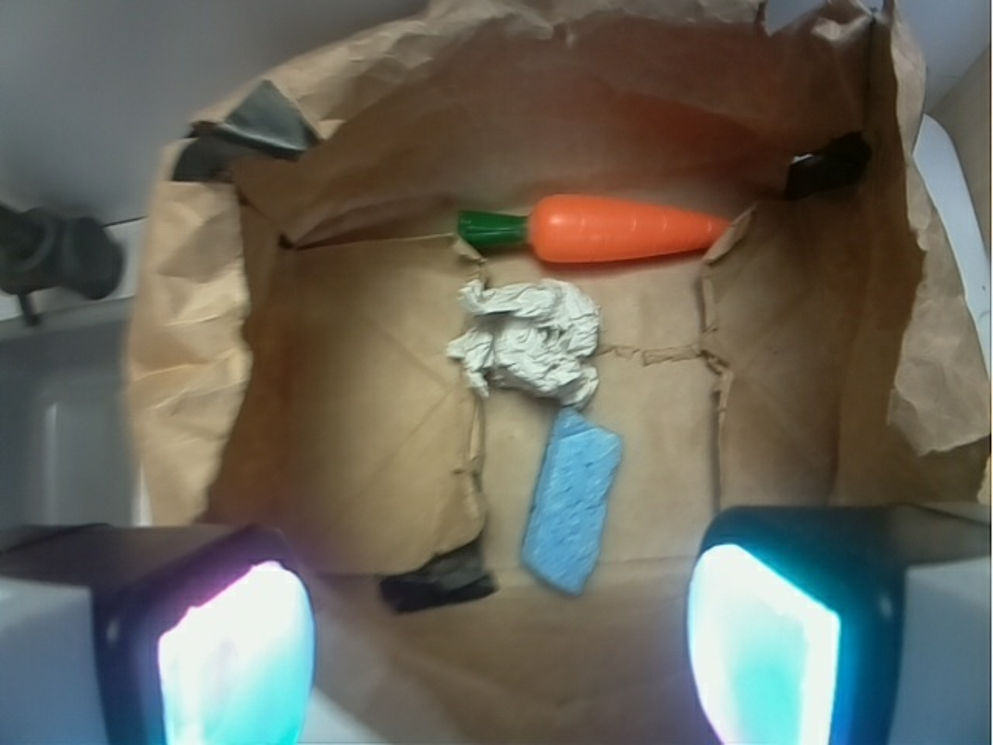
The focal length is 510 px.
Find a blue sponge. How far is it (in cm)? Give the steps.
Position in the image: (581, 464)
Edge pixels: (552, 586), (589, 424)
Apparent size = √((589 − 552)² + (586 − 424)²) = 166 px
Actual size ≈ 6.5 cm
Depth = focal length × actual size / apparent size = 510 × 6.5 / 166 = 20.0 cm
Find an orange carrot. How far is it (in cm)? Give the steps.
Position in the image: (570, 228)
Edge pixels: (460, 228), (725, 228)
Apparent size = 725 − 460 = 265 px
Actual size ≈ 11.5 cm
Depth = focal length × actual size / apparent size = 510 × 11.5 / 265 = 22.1 cm
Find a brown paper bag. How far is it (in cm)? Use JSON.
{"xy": [798, 365], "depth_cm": 21.5}
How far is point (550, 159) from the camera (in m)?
0.227
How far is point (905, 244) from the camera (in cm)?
11.0
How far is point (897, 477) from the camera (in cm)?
14.5
